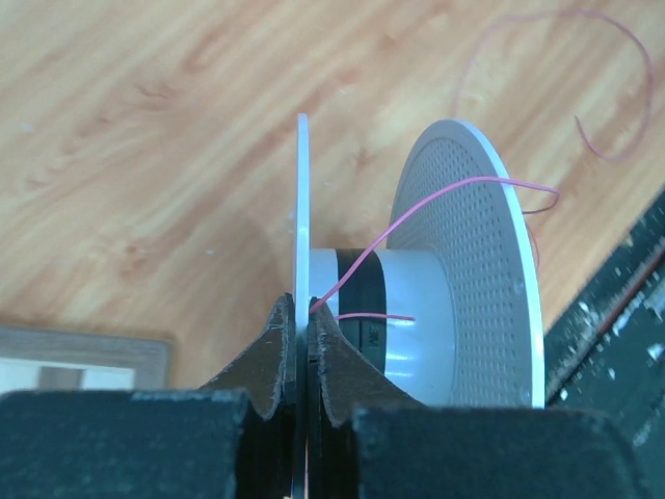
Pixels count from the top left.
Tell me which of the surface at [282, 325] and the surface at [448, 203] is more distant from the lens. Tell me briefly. The surface at [448, 203].
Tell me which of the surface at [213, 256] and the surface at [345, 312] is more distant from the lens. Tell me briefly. The surface at [213, 256].
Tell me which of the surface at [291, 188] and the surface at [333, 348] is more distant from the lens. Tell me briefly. The surface at [291, 188].
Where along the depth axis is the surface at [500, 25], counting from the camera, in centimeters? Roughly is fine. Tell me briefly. The depth is 41 cm.
